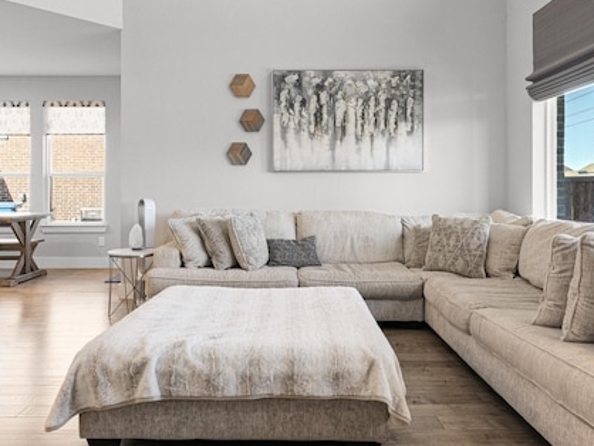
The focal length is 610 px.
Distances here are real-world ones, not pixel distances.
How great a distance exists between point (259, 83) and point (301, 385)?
3786 mm

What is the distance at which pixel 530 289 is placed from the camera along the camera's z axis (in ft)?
12.8

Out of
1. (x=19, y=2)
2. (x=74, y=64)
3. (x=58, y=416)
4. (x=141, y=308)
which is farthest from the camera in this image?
(x=74, y=64)

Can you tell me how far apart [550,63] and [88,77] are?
19.1 feet

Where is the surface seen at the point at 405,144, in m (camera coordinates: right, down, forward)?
(1.00, -0.73, 5.63)

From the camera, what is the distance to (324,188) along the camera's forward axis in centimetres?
568

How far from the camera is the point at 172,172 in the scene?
567 centimetres

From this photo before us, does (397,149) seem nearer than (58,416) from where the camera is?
No

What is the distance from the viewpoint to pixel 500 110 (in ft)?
18.6

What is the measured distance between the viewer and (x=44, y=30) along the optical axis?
18.6ft

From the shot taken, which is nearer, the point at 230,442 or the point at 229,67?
the point at 230,442

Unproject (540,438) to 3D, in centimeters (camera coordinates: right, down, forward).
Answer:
(102, 90, 263)

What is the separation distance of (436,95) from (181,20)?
247cm

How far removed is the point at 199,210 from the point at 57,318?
144 centimetres

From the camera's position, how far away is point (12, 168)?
813cm

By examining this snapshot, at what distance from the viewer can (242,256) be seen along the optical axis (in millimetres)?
4731

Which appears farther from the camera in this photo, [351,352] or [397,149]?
[397,149]

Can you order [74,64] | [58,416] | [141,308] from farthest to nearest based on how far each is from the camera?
[74,64] → [141,308] → [58,416]

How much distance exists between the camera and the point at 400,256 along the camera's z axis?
5234mm

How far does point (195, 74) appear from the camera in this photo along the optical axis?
5607mm

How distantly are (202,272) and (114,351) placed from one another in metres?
2.22

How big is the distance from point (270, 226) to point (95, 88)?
13.5 feet

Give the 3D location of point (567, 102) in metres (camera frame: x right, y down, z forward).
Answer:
(2.10, -0.93, 4.71)
